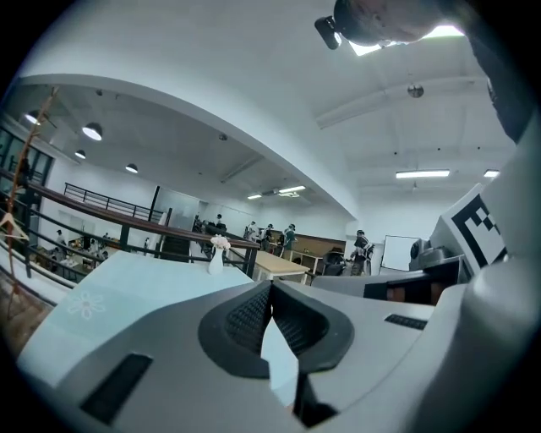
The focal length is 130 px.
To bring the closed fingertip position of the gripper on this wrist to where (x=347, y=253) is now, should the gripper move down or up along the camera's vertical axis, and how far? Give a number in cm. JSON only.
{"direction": "down", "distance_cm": 102.3}

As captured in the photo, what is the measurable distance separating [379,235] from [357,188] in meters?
1.655

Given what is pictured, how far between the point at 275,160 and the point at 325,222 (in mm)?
3698

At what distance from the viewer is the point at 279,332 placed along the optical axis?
0.416m

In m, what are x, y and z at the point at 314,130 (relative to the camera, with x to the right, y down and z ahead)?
(0.845, -1.671, 2.063)

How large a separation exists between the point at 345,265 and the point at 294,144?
1.743 m

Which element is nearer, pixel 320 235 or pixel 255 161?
pixel 255 161

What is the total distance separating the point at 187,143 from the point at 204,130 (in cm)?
116.5

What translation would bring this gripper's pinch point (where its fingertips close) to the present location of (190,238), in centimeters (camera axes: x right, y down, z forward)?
(-69.9, 12.0, 91.2)

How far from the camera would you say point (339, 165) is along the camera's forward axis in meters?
2.742

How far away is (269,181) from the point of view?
211.59 inches

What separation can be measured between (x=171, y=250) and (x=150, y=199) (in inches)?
105.86

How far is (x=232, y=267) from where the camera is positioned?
112.3 cm

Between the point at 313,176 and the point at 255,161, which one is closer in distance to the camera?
the point at 313,176

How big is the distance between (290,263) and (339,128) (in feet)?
9.131

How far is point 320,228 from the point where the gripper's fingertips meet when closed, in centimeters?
496.7

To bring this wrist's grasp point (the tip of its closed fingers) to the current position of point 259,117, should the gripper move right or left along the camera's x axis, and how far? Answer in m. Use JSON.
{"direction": "left", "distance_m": 0.122}

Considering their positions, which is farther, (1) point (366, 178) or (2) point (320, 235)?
(2) point (320, 235)

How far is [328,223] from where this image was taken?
4.508 metres

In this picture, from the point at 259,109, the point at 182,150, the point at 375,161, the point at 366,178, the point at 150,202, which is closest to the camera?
the point at 259,109

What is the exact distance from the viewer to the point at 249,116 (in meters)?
1.251

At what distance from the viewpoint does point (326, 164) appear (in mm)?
2322

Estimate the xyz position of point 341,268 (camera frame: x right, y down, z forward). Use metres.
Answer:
(0.749, 0.508, 1.171)

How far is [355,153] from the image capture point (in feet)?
8.448

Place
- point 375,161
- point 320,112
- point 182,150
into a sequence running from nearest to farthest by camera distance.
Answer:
1. point 320,112
2. point 375,161
3. point 182,150

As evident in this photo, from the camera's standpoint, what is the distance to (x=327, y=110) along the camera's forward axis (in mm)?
1832

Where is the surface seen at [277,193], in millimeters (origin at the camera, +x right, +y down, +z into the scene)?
(327, -995, 4832)
